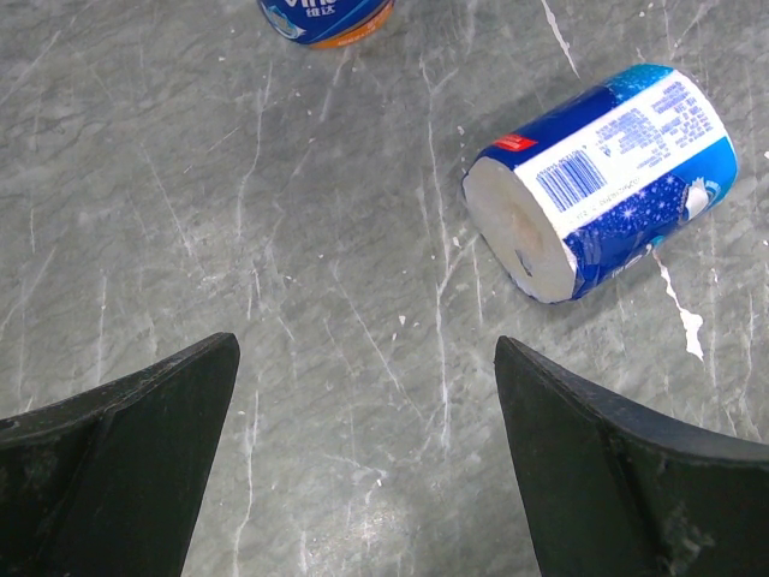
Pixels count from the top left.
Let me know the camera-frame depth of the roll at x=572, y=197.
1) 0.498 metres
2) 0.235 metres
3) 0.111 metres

2) 0.235 metres

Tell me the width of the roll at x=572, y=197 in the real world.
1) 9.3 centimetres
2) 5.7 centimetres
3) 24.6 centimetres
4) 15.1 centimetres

1) 9.3 centimetres

